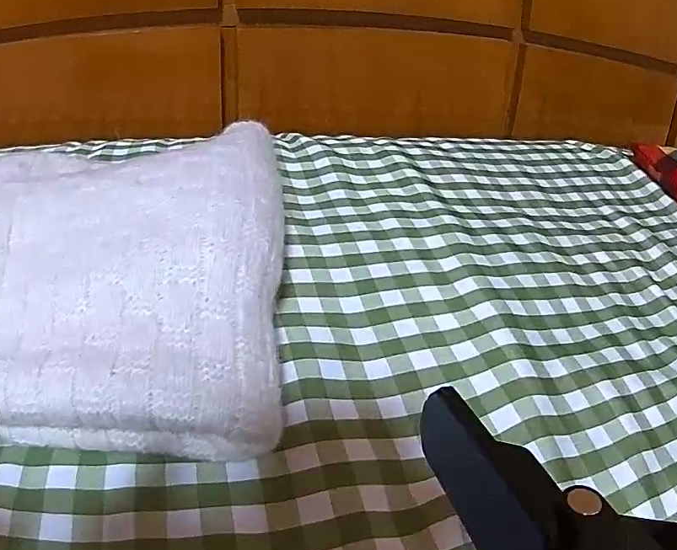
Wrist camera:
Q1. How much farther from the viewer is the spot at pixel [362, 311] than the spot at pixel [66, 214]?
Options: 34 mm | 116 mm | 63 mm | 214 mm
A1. 63 mm

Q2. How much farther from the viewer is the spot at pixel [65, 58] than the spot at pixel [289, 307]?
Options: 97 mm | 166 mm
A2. 166 mm

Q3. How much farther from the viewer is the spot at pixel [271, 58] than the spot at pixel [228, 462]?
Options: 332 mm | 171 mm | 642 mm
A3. 332 mm

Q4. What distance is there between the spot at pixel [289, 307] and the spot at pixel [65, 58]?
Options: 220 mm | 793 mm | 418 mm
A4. 418 mm

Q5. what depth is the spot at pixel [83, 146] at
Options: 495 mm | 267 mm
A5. 495 mm

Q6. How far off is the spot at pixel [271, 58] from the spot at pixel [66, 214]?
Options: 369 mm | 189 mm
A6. 369 mm

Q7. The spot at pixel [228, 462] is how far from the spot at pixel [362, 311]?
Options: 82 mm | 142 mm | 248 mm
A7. 142 mm

